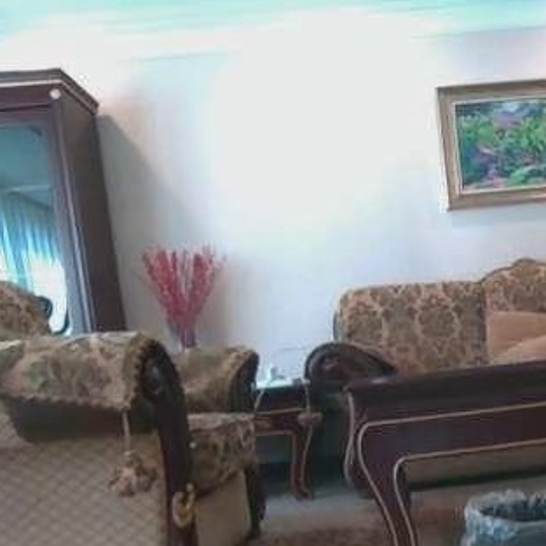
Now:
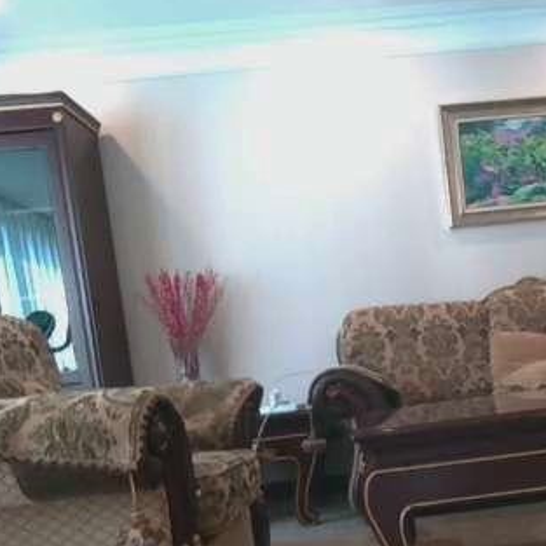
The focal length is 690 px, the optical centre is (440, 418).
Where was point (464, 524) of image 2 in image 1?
[460, 496]
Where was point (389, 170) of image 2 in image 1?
[387, 151]
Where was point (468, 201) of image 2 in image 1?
[465, 183]
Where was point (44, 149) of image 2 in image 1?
[42, 125]
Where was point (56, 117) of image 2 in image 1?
[54, 94]
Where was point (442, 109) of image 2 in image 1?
[439, 90]
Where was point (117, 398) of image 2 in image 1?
[111, 339]
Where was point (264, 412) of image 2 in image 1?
[260, 386]
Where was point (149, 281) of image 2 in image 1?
[146, 260]
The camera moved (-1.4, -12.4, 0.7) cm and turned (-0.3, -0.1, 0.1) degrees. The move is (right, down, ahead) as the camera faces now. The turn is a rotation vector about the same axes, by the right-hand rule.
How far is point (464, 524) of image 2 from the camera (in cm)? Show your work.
Match in image 1: (460, 496)
Lens distortion: small
Corrected for the turn = (460, 496) rotated by (0.3, 0.1, -0.1) degrees = (461, 492)
Parallax in y = 492 - 524 = -32 px
Pixels from centre = 492 - 418 = 74 px
Depth = (focal length × move down - pixels from centre × move ahead) / parallax = (690 × (-12.4) - 74 × 0.7) / (-32) = (-8556 - 51.8) / (-32) = -8607.8 / (-32) = 269.0 cm
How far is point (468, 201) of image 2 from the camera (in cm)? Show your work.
Match in image 1: (465, 183)
Lens distortion: small
Corrected for the turn = (465, 183) rotated by (0.3, 0.1, -0.1) degrees = (466, 179)
Parallax in y = 179 - 201 = -22 px
Pixels from centre = 179 - 418 = -239 px
Depth = (focal length × move down - pixels from centre × move ahead) / parallax = (690 × (-12.4) - (-239) × 0.7) / (-22) = (-8556 - (-167.3)) / (-22) = -8388.7 / (-22) = 381.3 cm
